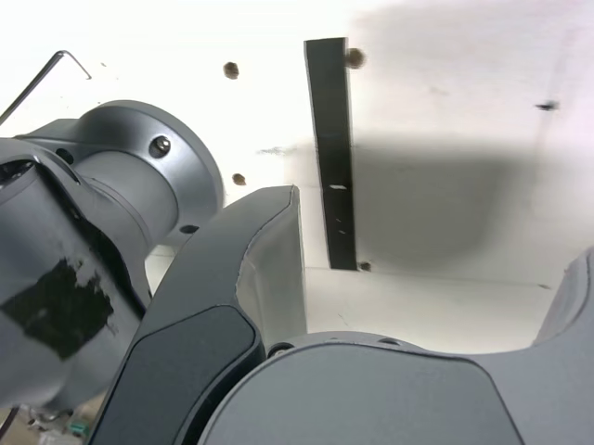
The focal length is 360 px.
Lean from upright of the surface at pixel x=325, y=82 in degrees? around 90°
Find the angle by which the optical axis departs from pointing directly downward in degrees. around 40°
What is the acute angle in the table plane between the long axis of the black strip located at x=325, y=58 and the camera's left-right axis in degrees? around 82°
